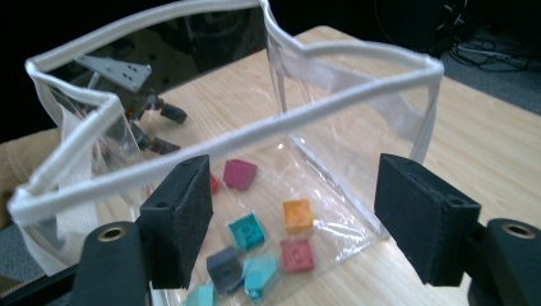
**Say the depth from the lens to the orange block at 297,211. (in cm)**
31.2

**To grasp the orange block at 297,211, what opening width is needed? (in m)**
0.033

